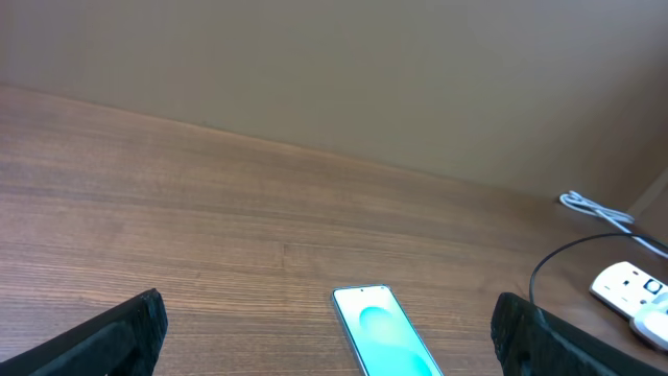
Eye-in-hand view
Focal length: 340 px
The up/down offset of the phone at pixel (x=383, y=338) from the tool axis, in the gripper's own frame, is 19 centimetres down.
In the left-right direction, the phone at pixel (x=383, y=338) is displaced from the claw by 4 centimetres to the right.
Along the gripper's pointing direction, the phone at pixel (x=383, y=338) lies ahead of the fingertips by 15 centimetres.
